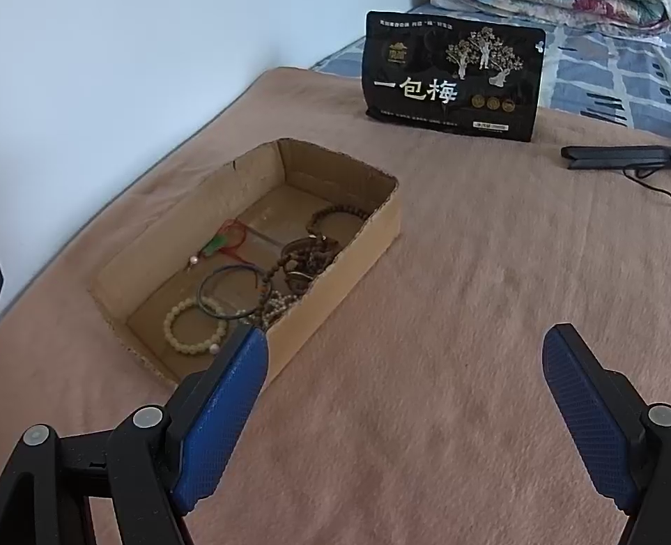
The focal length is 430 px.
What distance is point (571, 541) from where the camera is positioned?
20.1 centimetres

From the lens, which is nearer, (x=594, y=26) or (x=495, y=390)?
(x=495, y=390)

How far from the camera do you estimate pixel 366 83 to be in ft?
1.721

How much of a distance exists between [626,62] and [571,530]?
3.053ft

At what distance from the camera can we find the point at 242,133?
58.1cm

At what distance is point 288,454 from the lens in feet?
0.920

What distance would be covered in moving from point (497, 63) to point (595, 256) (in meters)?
0.266

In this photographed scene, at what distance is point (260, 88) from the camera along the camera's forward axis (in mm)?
659

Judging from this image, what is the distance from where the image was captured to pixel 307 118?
1.927 ft

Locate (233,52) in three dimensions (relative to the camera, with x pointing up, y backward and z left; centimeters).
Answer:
(34.2, -61.1, 17.5)

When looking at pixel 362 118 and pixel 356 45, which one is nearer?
pixel 362 118

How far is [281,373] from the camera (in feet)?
1.065

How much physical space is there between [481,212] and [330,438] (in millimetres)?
266

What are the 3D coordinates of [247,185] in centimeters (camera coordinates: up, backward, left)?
(8.9, -44.0, 9.5)

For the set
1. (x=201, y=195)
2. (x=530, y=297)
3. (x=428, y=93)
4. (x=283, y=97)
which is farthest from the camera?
(x=283, y=97)

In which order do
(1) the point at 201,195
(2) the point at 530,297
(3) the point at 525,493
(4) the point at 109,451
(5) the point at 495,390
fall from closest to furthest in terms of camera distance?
(4) the point at 109,451, (3) the point at 525,493, (5) the point at 495,390, (2) the point at 530,297, (1) the point at 201,195

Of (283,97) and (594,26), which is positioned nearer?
(283,97)

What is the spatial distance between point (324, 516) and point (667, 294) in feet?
1.115

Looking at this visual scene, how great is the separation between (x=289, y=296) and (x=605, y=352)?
0.263m

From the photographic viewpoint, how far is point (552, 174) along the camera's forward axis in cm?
44.1

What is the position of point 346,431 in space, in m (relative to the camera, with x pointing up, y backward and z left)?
(-0.111, -0.286, -0.005)

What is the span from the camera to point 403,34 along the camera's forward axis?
1.554 feet

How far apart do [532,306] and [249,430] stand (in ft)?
0.804
